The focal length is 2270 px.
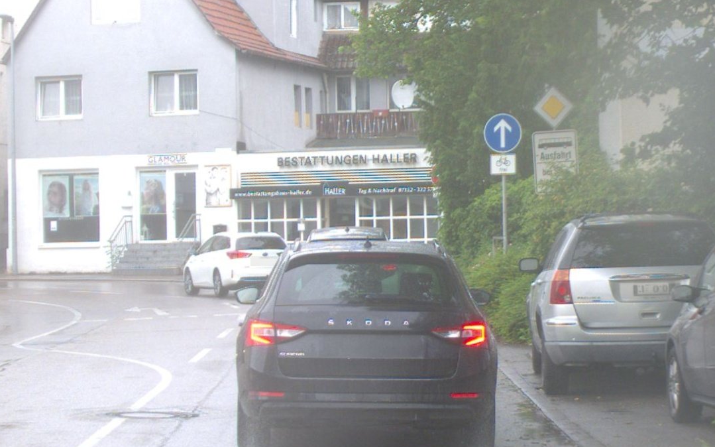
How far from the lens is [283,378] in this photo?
14428 millimetres

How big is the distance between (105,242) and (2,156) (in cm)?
687

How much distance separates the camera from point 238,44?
6908cm

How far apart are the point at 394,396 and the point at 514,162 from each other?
69.4 feet

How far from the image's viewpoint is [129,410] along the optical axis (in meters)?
19.4

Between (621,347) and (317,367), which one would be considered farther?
(621,347)

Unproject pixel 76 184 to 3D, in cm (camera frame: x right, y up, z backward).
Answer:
(-881, 121, -7120)

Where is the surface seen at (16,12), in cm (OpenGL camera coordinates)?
(-1150, 707, -7683)

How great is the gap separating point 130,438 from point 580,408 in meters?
4.69

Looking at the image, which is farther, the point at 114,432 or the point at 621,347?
the point at 621,347

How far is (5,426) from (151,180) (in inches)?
2062

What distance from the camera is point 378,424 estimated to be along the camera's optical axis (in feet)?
47.5

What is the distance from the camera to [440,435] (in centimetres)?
1443

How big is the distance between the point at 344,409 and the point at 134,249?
56275 mm

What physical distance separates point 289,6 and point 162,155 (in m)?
7.10

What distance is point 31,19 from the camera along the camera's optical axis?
7812 centimetres

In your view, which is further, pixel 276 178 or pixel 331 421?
pixel 276 178

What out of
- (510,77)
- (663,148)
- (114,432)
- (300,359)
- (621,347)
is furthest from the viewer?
(510,77)

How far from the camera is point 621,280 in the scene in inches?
815

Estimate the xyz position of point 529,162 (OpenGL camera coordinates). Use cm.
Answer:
(267, 94, -3521)

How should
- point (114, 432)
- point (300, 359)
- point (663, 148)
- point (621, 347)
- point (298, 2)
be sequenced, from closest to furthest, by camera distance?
point (300, 359), point (114, 432), point (621, 347), point (663, 148), point (298, 2)

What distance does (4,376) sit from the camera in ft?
80.5

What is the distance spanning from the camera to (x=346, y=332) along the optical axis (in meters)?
14.3
